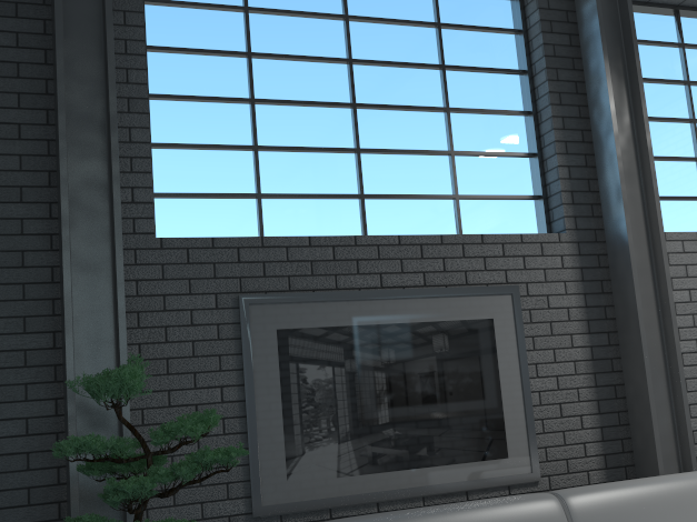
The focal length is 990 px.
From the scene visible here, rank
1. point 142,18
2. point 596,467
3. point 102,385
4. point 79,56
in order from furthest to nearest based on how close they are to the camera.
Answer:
point 596,467 > point 142,18 > point 79,56 > point 102,385

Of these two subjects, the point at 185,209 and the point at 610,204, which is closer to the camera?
the point at 185,209

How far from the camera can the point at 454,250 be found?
507 cm

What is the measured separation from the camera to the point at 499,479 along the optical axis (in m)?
4.89

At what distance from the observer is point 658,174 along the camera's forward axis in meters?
5.84

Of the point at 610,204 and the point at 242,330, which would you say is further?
the point at 610,204

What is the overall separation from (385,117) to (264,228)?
94 centimetres

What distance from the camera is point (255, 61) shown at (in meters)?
5.13

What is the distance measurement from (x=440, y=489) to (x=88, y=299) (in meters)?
1.89

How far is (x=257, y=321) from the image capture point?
465 centimetres

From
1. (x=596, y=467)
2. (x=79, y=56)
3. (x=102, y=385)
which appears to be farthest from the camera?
(x=596, y=467)

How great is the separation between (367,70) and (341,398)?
1.80 metres

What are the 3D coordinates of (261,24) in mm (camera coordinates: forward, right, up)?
(5176, -449, 1232)

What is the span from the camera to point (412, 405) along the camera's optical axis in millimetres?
4821

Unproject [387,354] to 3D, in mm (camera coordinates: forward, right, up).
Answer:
(4826, 192, -459)

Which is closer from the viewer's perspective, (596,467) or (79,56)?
(79,56)

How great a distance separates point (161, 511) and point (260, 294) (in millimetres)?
1058

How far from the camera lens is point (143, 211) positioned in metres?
4.59

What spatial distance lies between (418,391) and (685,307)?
1736 mm

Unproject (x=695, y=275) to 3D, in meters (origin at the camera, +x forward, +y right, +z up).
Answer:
(5.55, 1.99, -0.09)

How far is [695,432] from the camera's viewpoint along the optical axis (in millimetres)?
5349

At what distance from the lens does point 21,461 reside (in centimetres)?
423

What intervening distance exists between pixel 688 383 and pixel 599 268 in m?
0.83
